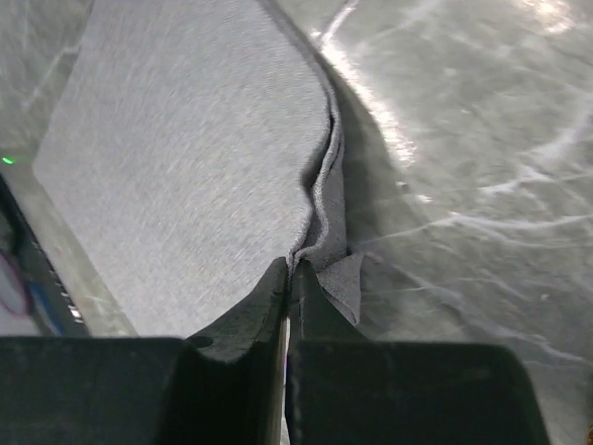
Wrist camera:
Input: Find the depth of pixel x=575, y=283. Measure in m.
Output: ~0.135m
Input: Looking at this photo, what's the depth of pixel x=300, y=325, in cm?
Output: ~8.6cm
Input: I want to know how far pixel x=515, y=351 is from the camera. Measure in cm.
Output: ~15.3cm
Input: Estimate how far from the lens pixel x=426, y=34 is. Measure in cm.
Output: ~14.2cm
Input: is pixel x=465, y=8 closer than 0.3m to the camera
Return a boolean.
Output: true
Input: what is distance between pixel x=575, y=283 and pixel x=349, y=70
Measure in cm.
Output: ~11.6cm
